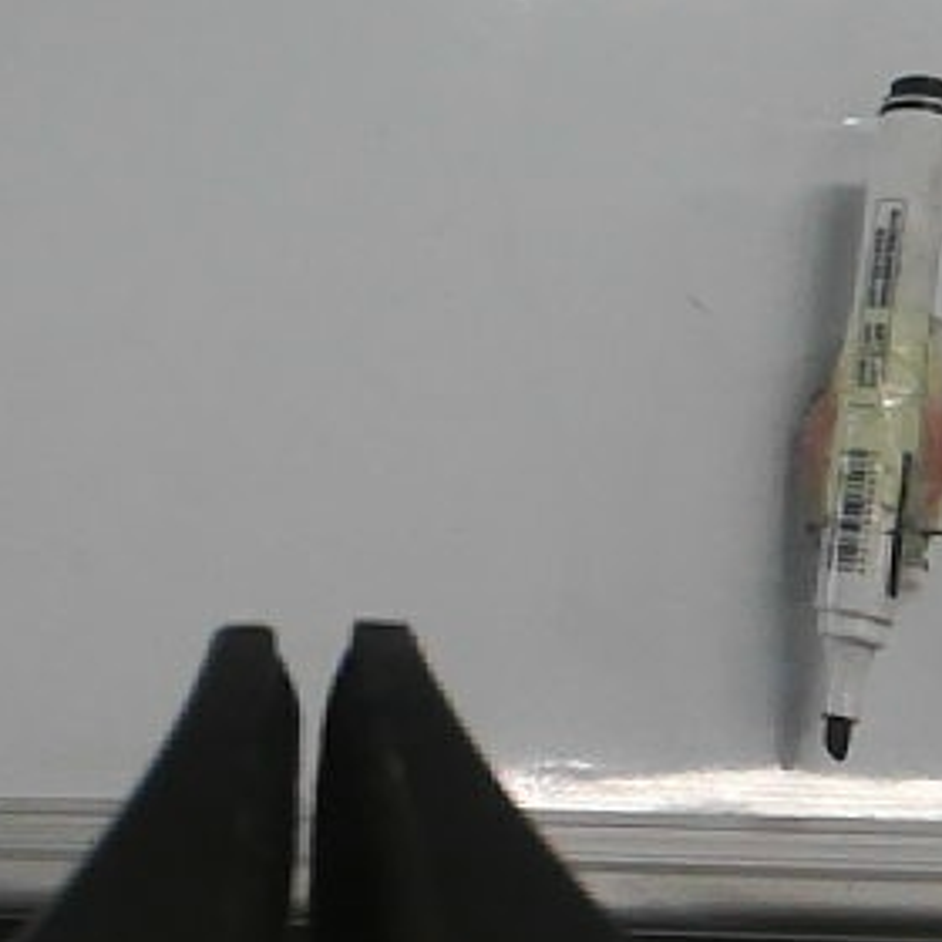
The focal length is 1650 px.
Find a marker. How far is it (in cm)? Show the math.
Position in the image: (883, 422)
Edges: (874, 658), (884, 103)
Apparent size = sqrt((884 - 874)**2 + (658 - 103)**2) = 555 px
True size ~ 11.5 cm
Depth = focal length * true size / apparent size = 1650 * 11.5 / 555 = 34.2 cm
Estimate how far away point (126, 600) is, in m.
0.33
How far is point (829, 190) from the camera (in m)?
0.36
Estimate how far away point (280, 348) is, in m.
0.35
